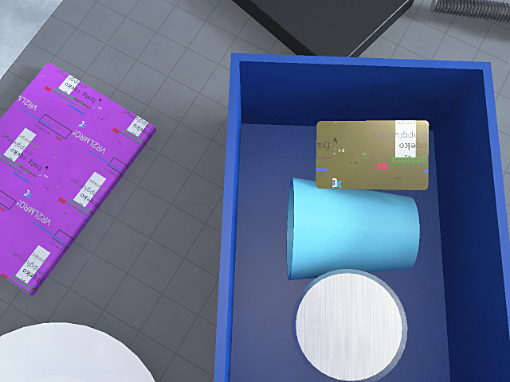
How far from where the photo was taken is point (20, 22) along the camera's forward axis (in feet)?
5.342

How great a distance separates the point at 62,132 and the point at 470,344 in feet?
1.318

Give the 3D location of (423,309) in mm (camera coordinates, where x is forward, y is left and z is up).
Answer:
(480, -148, -105)

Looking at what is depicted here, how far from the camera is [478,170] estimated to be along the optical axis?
41.9 cm

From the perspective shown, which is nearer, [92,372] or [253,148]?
[92,372]

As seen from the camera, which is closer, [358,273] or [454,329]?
[358,273]

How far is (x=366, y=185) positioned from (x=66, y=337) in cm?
27.8

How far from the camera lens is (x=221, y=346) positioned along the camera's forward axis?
0.356m

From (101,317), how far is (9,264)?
9.4 centimetres

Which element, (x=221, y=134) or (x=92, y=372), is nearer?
(x=92, y=372)

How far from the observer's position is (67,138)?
51.6cm

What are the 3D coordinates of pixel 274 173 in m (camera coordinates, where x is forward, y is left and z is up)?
(0.515, -0.018, 0.017)

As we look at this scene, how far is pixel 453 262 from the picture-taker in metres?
0.464

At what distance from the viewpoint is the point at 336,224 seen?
418 mm

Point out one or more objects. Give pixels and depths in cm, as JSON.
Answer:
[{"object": "can", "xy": [349, 326], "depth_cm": 40.0}, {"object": "cup", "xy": [348, 231], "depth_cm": 41.9}]

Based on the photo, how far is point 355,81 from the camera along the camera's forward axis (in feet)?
1.452

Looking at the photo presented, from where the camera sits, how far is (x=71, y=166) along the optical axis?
0.507 m

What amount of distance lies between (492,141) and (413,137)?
0.056m
